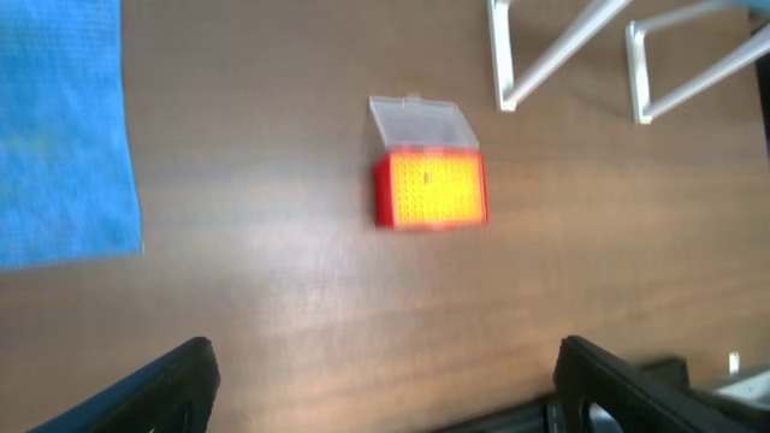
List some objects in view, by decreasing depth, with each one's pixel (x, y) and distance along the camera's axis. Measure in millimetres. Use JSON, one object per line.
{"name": "red pipette tip box", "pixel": [425, 188], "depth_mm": 452}
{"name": "blue cloth", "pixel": [67, 188], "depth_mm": 369}

